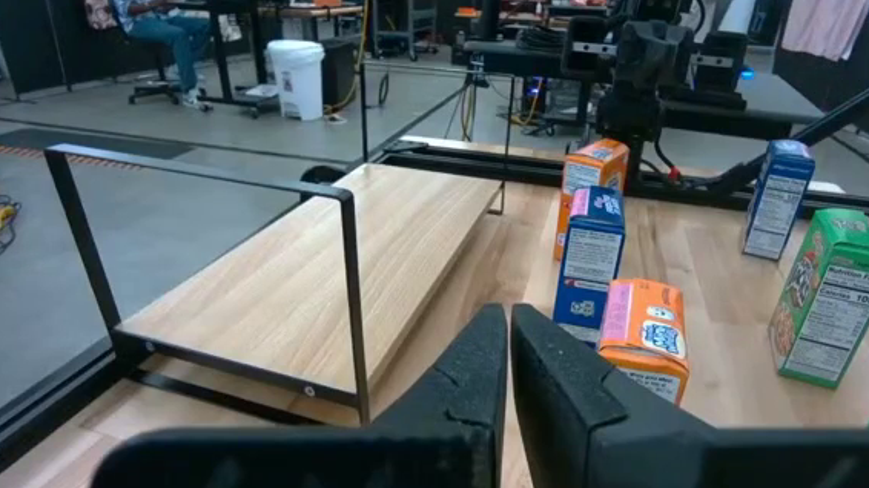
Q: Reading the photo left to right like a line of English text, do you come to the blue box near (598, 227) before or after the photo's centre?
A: after
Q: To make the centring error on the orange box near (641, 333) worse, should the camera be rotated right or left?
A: left
